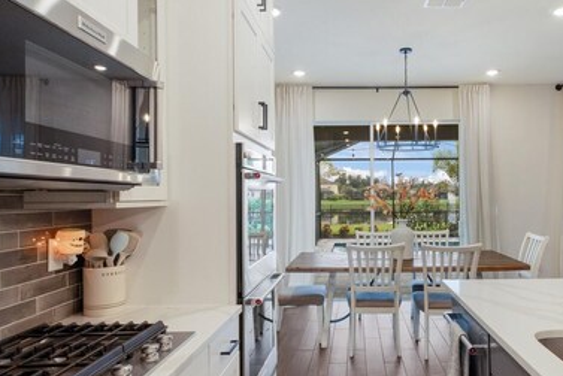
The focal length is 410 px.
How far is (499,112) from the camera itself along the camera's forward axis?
16.8 feet

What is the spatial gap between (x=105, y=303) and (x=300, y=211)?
3.74 metres

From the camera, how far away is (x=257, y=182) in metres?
1.96

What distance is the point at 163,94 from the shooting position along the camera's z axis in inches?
65.5

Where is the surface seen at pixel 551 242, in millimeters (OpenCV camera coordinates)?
(3483, 703, 4898)

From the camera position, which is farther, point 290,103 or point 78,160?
point 290,103

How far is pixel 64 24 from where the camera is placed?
97 centimetres

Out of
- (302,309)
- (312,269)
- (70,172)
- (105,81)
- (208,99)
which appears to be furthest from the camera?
(302,309)

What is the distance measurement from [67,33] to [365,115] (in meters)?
4.71

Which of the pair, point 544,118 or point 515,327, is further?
point 544,118

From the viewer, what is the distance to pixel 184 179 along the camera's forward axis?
173cm

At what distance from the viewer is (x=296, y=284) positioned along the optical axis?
17.7 ft

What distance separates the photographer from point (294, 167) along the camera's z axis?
527cm

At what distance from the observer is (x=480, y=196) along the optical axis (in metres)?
4.95

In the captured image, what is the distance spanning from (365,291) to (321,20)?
2.25 metres

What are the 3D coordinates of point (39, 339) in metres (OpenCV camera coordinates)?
(-0.71, 0.46, 1.34)

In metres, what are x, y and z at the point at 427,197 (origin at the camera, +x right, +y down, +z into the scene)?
(1.36, 0.09, 3.66)

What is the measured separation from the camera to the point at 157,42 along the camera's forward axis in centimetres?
170

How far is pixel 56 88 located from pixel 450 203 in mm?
5112

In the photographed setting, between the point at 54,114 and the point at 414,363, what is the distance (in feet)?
9.85

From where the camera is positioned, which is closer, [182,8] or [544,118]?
[182,8]

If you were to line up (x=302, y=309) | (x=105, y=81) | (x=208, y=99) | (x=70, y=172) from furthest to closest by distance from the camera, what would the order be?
(x=302, y=309)
(x=208, y=99)
(x=105, y=81)
(x=70, y=172)

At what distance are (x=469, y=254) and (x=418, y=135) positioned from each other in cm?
257
